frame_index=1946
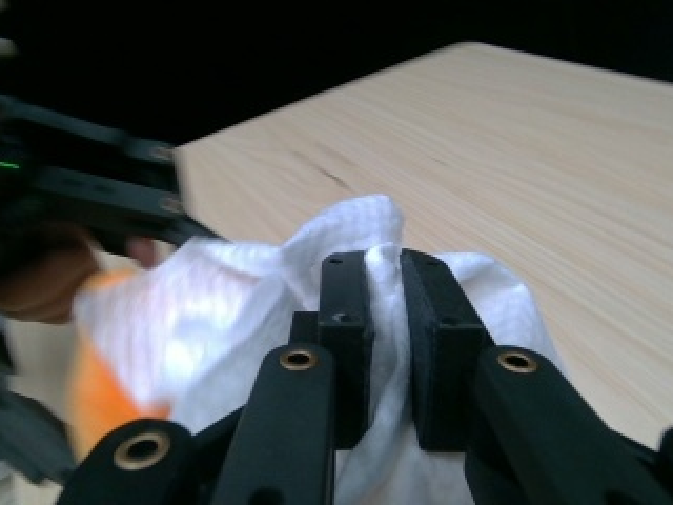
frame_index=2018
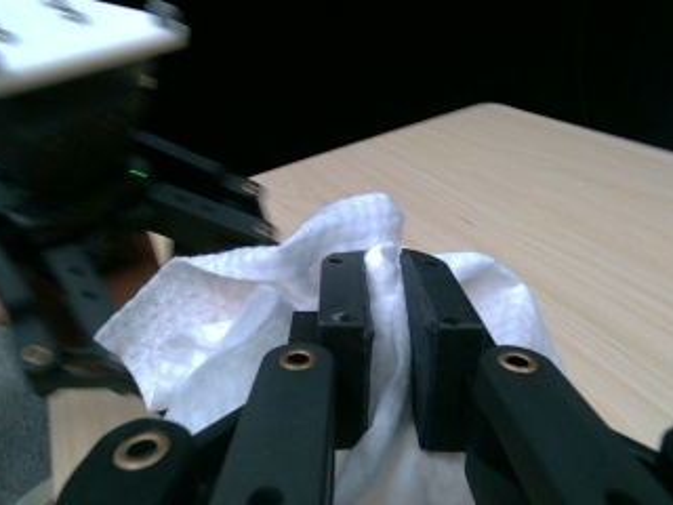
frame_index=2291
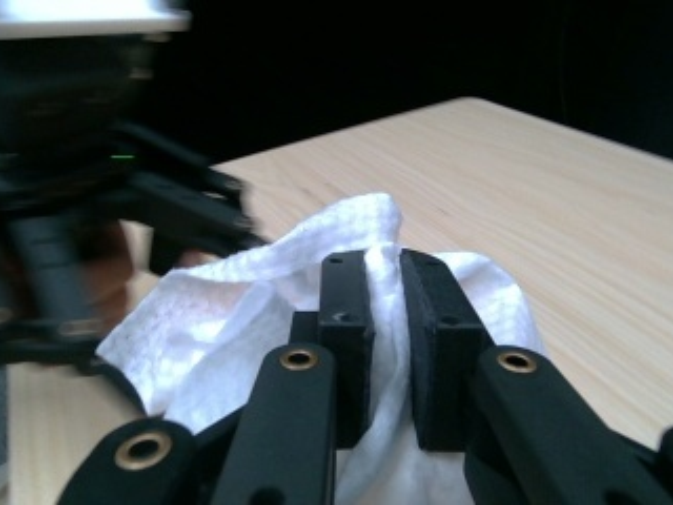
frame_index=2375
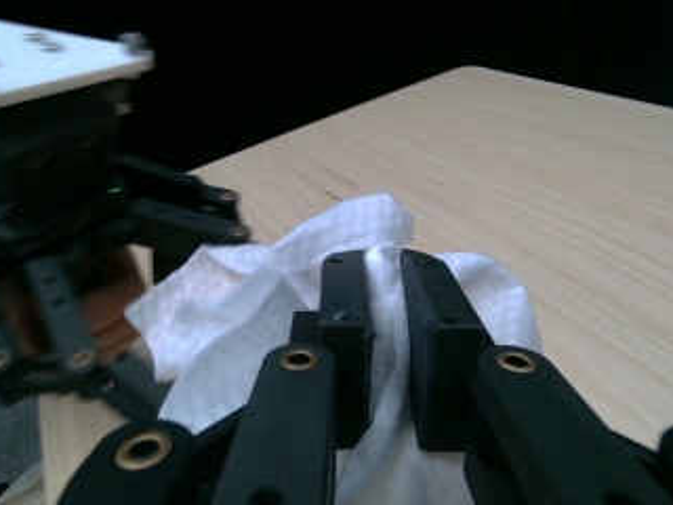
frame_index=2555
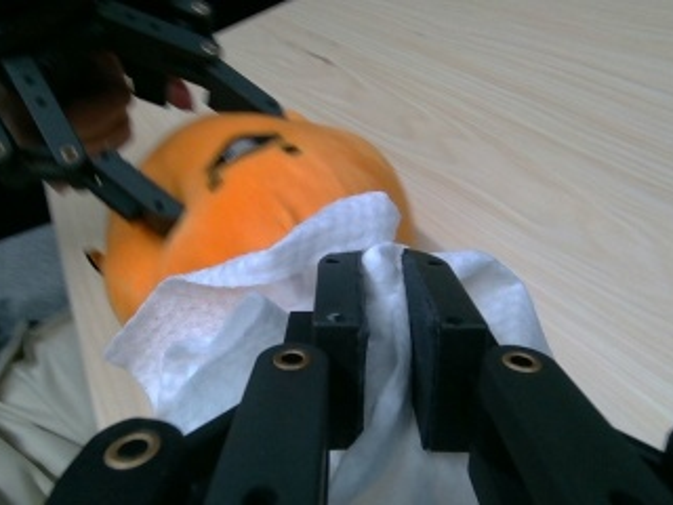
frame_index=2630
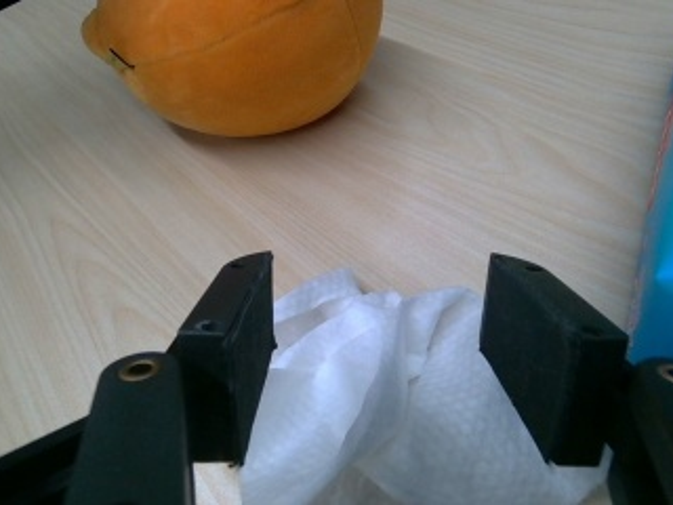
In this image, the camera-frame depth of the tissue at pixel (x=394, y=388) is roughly 5 inches.
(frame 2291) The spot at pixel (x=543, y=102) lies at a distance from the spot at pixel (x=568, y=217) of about 50 inches.
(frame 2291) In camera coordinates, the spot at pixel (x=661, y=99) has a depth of 53 inches.
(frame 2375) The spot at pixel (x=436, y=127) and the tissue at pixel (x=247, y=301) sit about 17 inches from each other.
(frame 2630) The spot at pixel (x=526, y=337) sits 3 inches from the camera.
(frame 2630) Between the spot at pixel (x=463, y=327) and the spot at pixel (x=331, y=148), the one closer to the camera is the spot at pixel (x=463, y=327).
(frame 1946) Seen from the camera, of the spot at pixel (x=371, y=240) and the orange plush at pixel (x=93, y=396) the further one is the spot at pixel (x=371, y=240).
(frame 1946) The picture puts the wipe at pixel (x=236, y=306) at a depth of 4 inches.
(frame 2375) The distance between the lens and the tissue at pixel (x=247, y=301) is 5 inches.
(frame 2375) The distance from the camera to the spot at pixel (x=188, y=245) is 8 inches.
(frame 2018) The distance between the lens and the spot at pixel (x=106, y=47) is 5 inches.
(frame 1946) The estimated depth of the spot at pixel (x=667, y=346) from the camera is 9 inches.
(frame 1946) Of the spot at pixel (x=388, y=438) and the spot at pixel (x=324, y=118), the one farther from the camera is the spot at pixel (x=324, y=118).
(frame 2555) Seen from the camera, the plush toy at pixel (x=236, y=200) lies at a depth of 6 inches.
